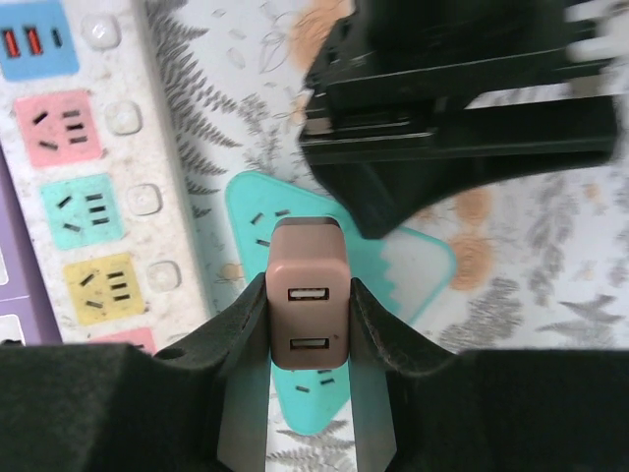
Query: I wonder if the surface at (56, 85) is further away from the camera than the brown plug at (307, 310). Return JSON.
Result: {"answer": true}
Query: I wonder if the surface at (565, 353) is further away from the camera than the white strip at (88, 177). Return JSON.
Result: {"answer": false}
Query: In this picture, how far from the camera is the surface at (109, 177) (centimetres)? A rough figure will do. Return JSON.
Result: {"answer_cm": 20}
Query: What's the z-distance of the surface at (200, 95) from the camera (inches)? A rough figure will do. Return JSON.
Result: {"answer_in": 9}
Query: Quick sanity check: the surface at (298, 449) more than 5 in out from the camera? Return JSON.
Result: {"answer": true}
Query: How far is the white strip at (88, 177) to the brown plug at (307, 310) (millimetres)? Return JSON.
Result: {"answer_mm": 145}
